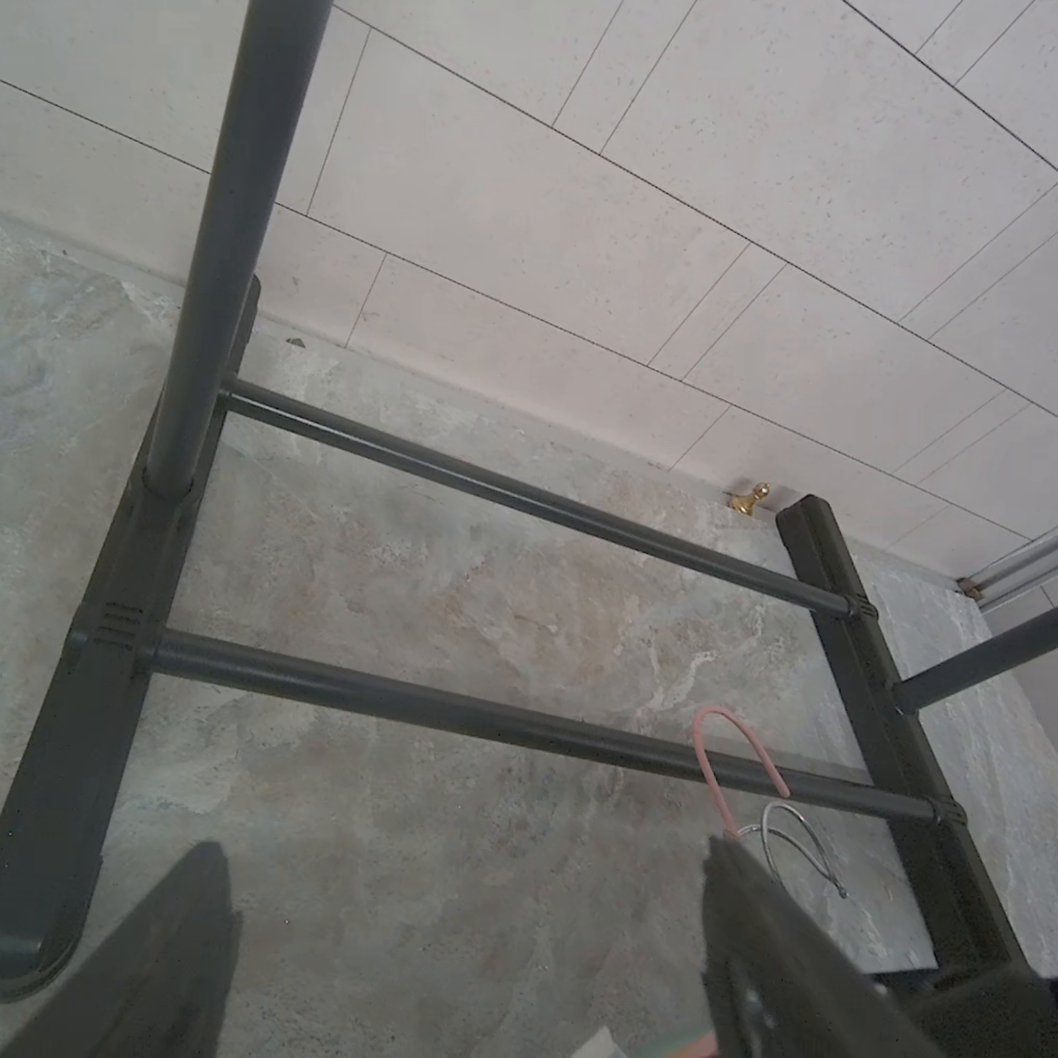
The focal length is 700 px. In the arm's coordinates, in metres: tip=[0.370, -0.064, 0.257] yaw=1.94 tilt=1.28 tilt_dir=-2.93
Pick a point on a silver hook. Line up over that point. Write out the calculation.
Silver hook: pixel (792, 838)
Spot straight below the gripper: below the picture
Gap right in the picture ≈ 0.356 m
Gap up in the picture ≈ 0.120 m
Picture right, in the arm's axes = (cos(yaw), sin(yaw)) = (cos(1.94), sin(1.94)) = (-0.361, 0.933)
Picture up, in the arm's axes = (-sin(yaw), cos(yaw)) = (-0.933, -0.361)
Move = gap right × picture right + gap up × picture up = 0.356 × (-0.361, 0.933) + 0.120 × (-0.933, -0.361) = (-0.240, 0.289) m
Goal = tip + move = (0.370, -0.064) + (-0.240, 0.289) = (0.130, 0.225) m
Length of the move = √((-0.240)² + 0.289²) = 0.376 m
Lined up before moving (within 0.02 m)? 0.376 ≥ 0.02, so no
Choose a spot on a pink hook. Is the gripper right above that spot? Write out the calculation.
Pink hook: pixel (759, 747)
Spot straight below the gripper: below the picture
Gap right in the picture ≈ 0.312 m
Gap up in the picture ≈ 0.156 m
Picture right, in the arm's axes = (cos(yaw), sin(yaw)) = (cos(1.94), sin(1.94)) = (-0.361, 0.933)
Picture up, in the arm's axes = (-sin(yaw), cos(yaw)) = (-0.933, -0.361)
Move = gap right × picture right + gap up × picture up = 0.312 × (-0.361, 0.933) + 0.156 × (-0.933, -0.361) = (-0.258, 0.235) m
Goal = tip + move = (0.370, -0.064) + (-0.258, 0.235) = (0.112, 0.171) m
Length of the move = √((-0.258)² + 0.235²) = 0.349 m
Lined up (within 0.02 m)? 0.349 ≥ 0.02, so no
